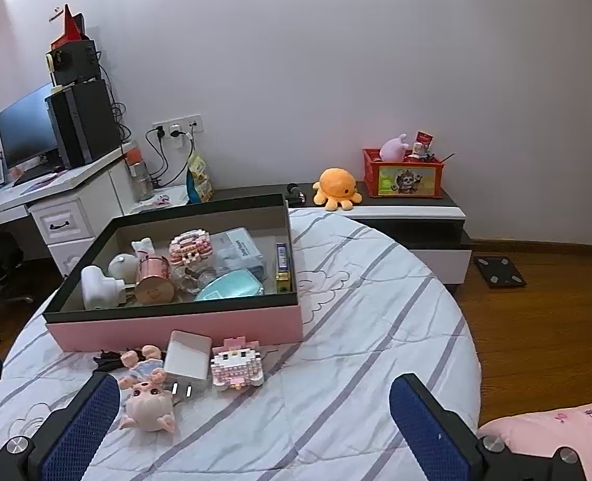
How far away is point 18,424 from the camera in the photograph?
19.3 cm

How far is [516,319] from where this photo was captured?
119.5 centimetres

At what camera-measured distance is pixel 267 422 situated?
223 mm

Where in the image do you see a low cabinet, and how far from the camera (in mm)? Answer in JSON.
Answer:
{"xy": [410, 224], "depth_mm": 1248}

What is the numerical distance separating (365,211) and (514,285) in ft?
3.02

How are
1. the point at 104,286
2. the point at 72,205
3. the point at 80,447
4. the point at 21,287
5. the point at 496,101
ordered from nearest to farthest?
the point at 80,447 → the point at 104,286 → the point at 72,205 → the point at 496,101 → the point at 21,287

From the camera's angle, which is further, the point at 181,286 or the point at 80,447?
the point at 181,286

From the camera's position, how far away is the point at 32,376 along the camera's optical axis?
25.0 centimetres

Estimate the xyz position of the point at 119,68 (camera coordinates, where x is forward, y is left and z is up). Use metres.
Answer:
(1.251, 0.808, 0.879)

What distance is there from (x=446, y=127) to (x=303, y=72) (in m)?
0.71

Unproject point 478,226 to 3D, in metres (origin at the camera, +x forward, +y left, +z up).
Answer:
(1.616, -1.027, 0.112)

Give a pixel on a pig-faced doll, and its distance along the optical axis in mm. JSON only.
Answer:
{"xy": [148, 395], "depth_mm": 213}

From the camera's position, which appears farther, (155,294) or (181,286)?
(181,286)

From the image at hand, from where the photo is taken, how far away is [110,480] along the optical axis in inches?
6.54

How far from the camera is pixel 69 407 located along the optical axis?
0.222 ft

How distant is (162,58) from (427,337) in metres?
1.53

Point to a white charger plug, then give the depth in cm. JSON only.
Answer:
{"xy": [187, 361], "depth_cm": 25.7}

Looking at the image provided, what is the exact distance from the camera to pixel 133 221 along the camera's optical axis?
0.47m

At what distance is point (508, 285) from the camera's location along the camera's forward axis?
138.0cm

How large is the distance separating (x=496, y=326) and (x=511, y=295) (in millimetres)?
280
